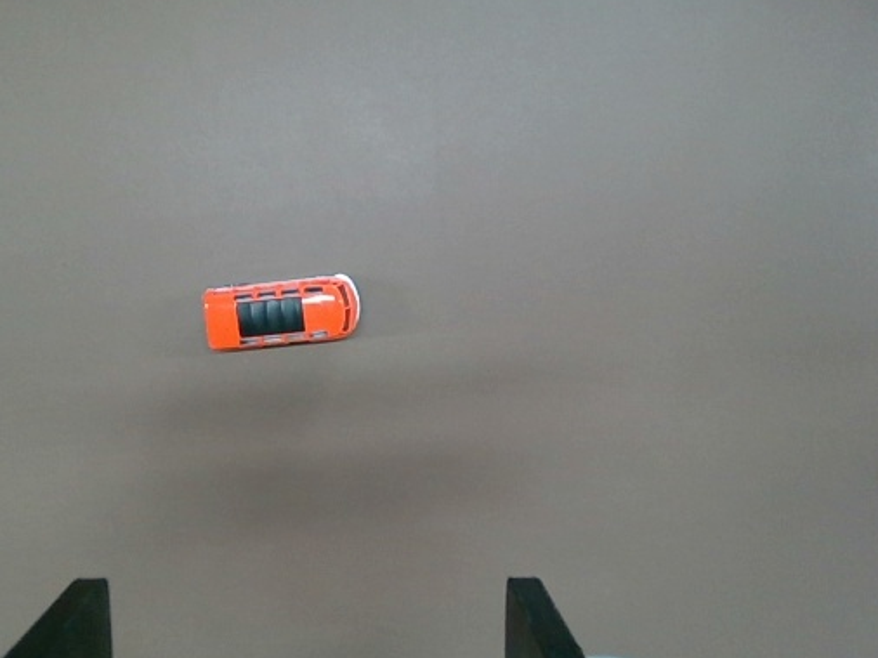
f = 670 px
(1) Can you tell me the distance from the gripper's fingers to the bus at pixel (283, 315)? Report lengths in metres. No need to be exact.
Solution: 0.36 m
